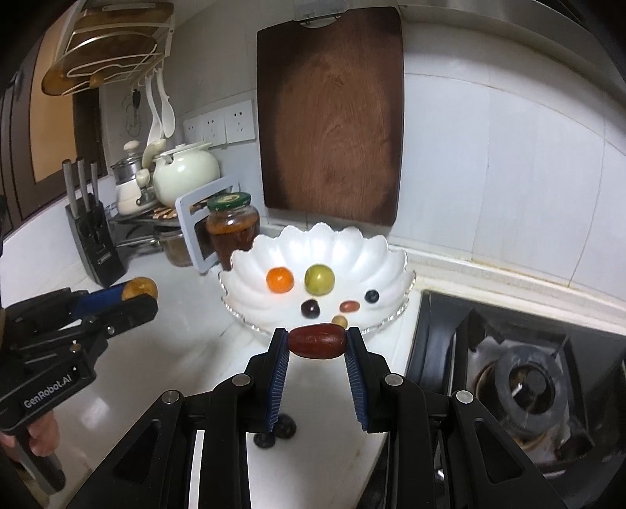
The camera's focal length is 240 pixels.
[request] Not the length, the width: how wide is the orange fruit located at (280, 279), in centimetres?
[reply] roughly 4.6 centimetres
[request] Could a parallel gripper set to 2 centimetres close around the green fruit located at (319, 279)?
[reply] no
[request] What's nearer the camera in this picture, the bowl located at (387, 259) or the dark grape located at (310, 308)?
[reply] the dark grape
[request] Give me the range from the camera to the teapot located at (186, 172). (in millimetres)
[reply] roughly 408 millimetres
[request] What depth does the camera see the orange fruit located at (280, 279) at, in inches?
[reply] roughly 15.0 inches
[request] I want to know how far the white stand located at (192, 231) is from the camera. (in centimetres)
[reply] roughly 40.4 centimetres
